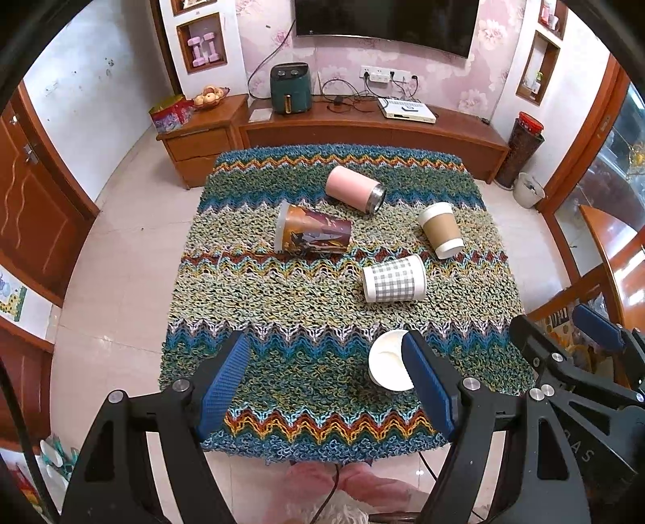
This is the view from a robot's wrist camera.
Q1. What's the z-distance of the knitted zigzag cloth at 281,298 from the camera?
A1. It's about 38.7cm away.

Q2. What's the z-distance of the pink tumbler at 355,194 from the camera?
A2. It's about 42.8cm away.

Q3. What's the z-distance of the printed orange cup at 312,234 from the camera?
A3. It's about 37.1cm away.

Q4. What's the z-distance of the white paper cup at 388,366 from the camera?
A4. It's about 26.5cm away.

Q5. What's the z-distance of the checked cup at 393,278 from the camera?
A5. It's about 33.3cm away.

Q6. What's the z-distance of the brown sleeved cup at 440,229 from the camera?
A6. It's about 38.3cm away.

